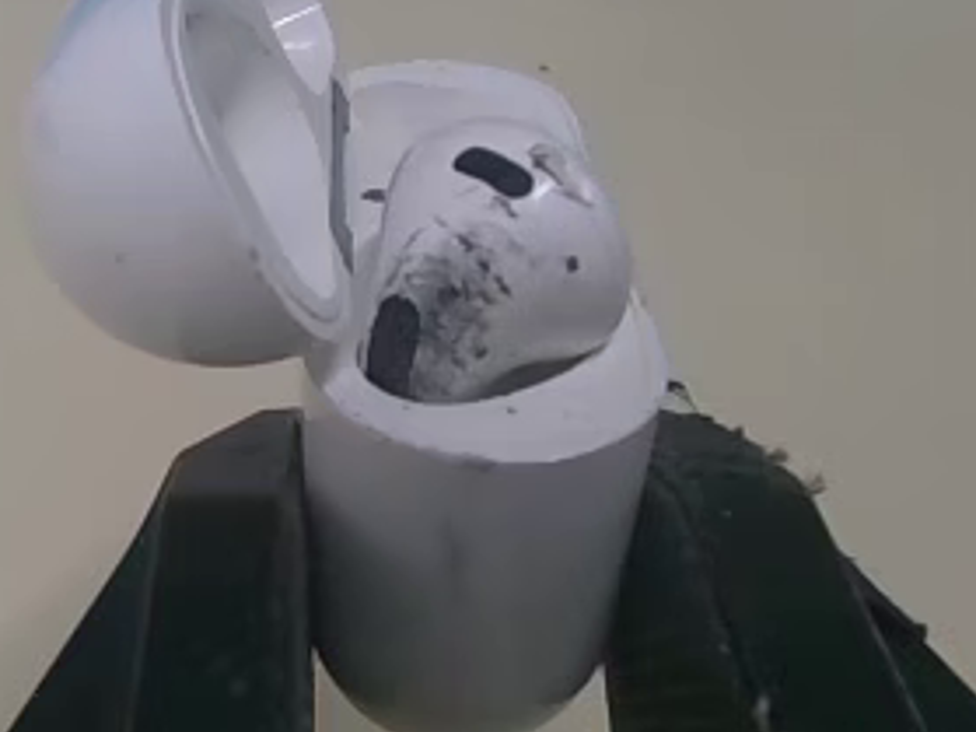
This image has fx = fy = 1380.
Horizontal position check: is the lid right or left of the earbud in the image?
Answer: left
Is the earbud less than 30 mm wide?
Answer: Yes
